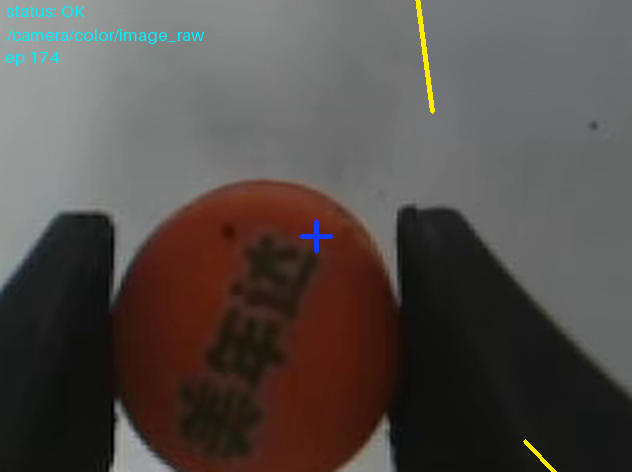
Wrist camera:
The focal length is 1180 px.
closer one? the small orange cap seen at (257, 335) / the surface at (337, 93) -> The small orange cap seen at (257, 335) is the nearer one.
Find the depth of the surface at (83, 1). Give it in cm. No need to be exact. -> That's 15 cm.
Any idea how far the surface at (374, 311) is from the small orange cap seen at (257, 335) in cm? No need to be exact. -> Just about 1 cm.
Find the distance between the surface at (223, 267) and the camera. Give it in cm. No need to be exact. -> That's 11 cm.
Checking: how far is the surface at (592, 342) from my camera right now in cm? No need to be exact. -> The camera is 15 cm from the surface at (592, 342).
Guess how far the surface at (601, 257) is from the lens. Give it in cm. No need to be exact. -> Maybe 15 cm.
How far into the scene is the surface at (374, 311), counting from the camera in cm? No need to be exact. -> Looks like 11 cm.
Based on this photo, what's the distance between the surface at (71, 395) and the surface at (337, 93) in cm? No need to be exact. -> My estimate is 7 cm.
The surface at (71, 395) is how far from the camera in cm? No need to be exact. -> The depth is 9 cm.
